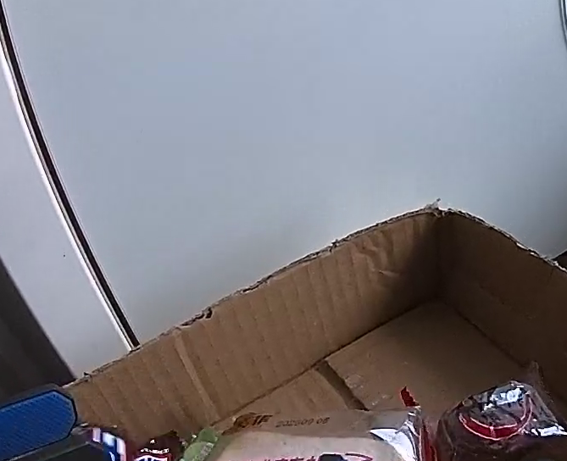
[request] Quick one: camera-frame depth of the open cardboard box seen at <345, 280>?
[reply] The camera is 10 inches from the open cardboard box seen at <345, 280>.
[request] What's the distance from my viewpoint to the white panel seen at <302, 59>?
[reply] It's 11 inches away.
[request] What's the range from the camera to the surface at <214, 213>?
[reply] Roughly 11 inches.
